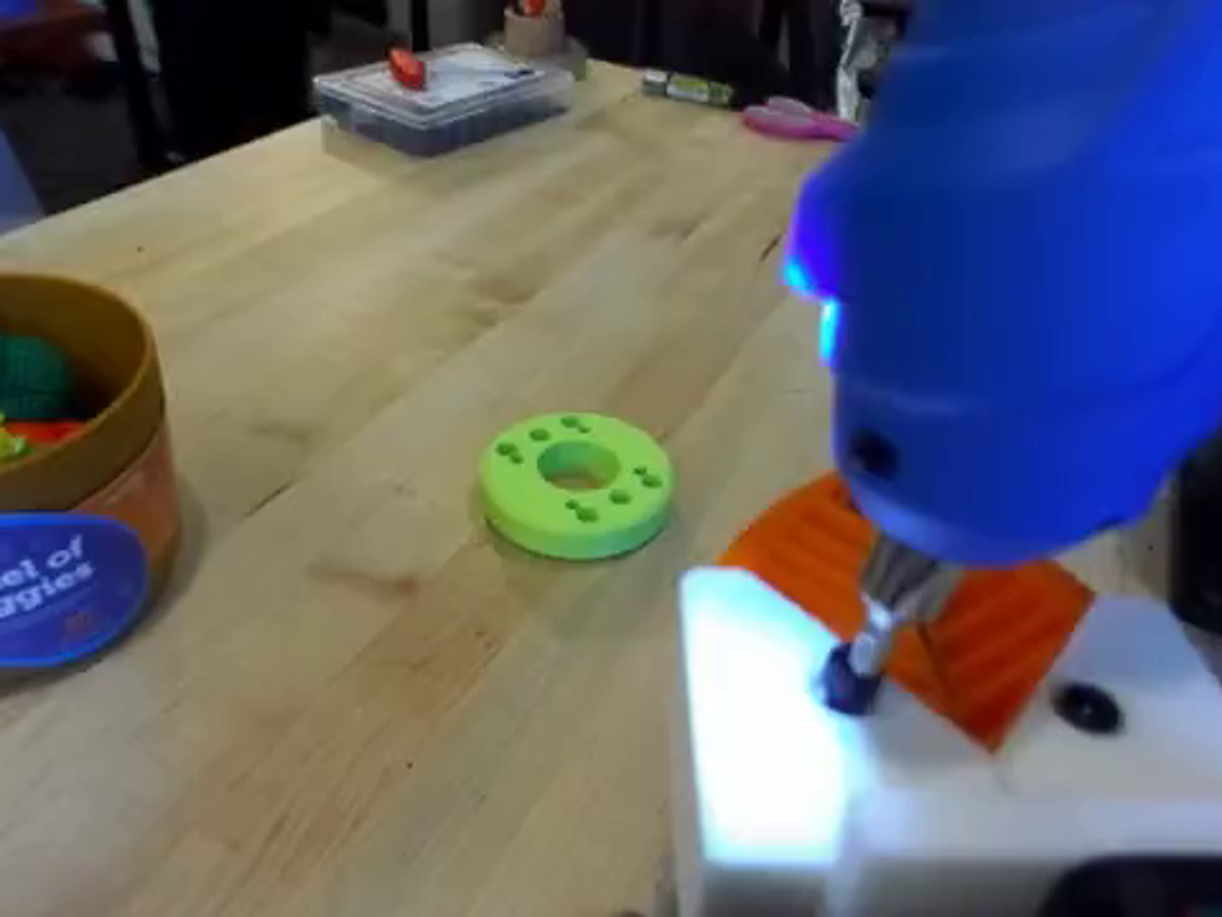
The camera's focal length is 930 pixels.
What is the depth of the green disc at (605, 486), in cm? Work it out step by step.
Real span ≈ 8.5 cm
Opposite edges: (482, 486), (673, 486)
Span in pixels = 673 - 482 = 191 px
Depth = focal length · real span / span in pixels = 930 · 8.5 / 191 = 41.4 cm
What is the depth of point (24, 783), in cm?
30.0
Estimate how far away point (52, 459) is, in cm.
28.0
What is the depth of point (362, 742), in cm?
32.3
